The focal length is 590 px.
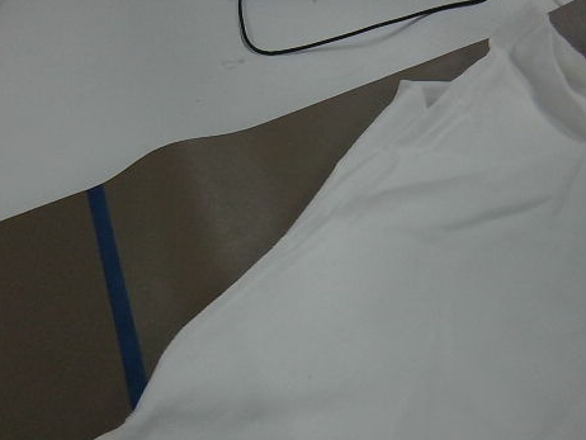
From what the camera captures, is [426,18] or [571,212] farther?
[426,18]

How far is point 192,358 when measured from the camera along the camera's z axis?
0.950 feet

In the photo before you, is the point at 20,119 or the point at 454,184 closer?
the point at 454,184

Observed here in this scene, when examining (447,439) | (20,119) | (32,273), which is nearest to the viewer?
(447,439)

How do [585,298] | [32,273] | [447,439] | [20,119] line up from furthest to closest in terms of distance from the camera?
[20,119]
[32,273]
[585,298]
[447,439]

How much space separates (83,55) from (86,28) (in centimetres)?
3.7

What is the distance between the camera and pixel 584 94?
341 mm

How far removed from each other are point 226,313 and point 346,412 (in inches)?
3.07

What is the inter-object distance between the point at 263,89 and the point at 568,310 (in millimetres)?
330

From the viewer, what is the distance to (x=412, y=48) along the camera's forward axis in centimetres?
52.5

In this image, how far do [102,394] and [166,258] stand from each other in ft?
0.253

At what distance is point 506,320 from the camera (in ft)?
0.913

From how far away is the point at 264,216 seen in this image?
1.075ft

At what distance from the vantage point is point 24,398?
29.1 cm

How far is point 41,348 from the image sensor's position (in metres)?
0.304

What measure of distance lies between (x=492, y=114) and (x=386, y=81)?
68mm

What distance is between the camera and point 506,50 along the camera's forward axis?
367mm

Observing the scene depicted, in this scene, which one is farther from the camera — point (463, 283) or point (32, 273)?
point (32, 273)

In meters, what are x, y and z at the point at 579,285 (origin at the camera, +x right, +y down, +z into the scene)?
(0.138, 0.032, 0.281)

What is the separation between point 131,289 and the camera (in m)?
0.315

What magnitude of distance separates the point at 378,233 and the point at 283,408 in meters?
0.103

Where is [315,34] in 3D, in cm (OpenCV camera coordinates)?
(2.1, -17.1, 54.9)

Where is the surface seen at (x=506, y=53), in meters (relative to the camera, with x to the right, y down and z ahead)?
(0.133, -0.103, 0.366)
